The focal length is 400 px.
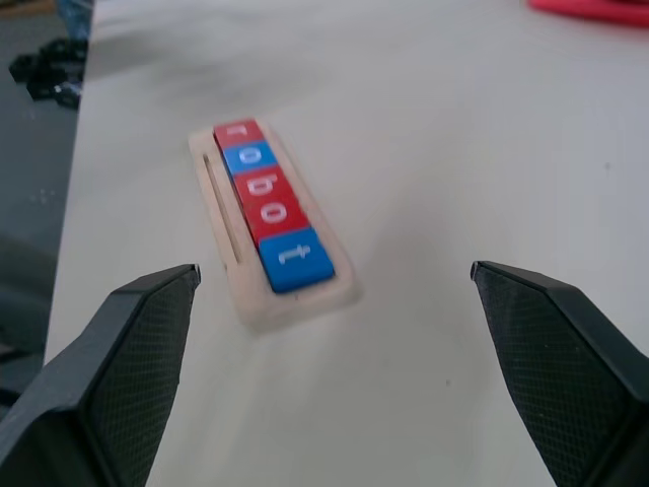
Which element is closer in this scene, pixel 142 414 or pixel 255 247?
pixel 142 414

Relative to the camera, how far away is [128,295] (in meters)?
0.073

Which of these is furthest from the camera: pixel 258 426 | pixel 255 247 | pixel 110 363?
pixel 255 247

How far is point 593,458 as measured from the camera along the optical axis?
6.1 centimetres

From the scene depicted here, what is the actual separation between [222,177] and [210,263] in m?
0.082

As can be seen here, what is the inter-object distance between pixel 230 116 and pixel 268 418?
26.8 cm

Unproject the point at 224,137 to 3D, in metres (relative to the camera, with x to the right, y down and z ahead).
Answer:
(-0.071, -0.079, 0.298)

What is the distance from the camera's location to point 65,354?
0.061 meters

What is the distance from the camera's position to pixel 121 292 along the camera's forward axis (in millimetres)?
74

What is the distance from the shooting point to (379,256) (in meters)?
0.220

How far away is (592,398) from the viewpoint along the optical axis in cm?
6.2

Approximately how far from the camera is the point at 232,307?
0.660ft

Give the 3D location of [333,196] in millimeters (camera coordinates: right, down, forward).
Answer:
(9, -30, 259)

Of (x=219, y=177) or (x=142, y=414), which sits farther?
(x=219, y=177)

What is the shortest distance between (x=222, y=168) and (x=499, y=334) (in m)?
0.237

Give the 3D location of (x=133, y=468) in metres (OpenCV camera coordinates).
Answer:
(-0.031, 0.037, 0.065)

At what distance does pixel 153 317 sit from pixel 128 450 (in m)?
0.022

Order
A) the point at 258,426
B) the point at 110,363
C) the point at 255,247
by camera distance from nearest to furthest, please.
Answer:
the point at 110,363, the point at 258,426, the point at 255,247

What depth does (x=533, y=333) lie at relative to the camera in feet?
0.251

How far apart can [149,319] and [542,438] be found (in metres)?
0.076

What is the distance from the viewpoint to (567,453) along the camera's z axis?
6.6cm

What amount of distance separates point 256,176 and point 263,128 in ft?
0.250
